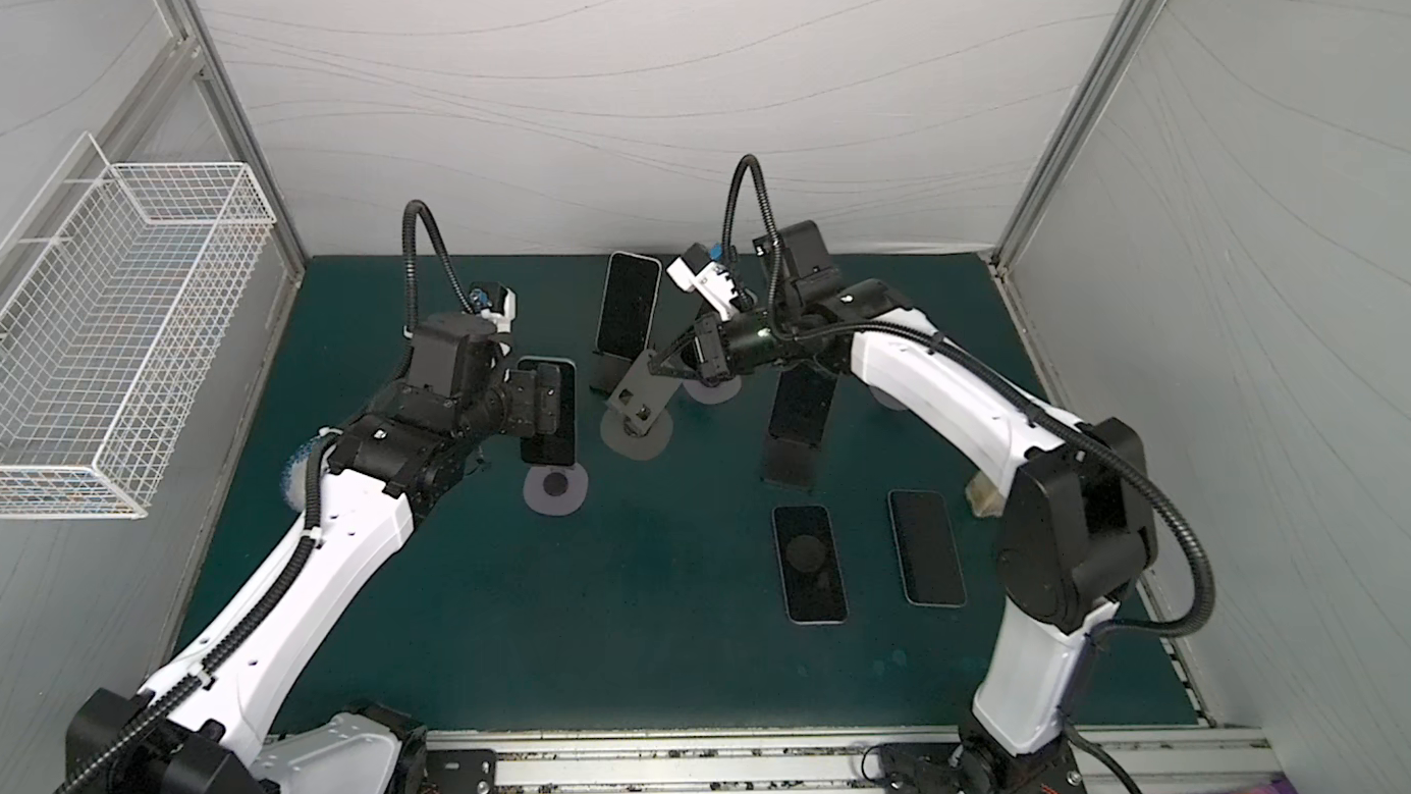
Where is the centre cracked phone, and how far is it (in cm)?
(811, 576), 90.1 cm
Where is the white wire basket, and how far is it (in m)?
(63, 382), 0.692 m
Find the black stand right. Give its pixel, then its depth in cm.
(779, 466), 101.1 cm
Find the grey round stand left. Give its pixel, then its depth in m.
(553, 488), 0.976 m
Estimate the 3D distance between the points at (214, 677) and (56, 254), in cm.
49.0
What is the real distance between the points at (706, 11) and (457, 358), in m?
0.60
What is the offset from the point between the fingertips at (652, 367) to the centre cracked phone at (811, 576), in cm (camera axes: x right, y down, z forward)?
19.5, 25.7, 7.3
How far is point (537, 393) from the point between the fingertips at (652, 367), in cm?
15.5
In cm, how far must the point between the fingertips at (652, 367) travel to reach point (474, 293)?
23.5
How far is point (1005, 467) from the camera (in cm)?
52.8
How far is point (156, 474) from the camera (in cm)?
62.0
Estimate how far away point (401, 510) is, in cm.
52.5
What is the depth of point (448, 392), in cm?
58.6
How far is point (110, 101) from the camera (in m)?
0.83
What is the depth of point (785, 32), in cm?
96.6
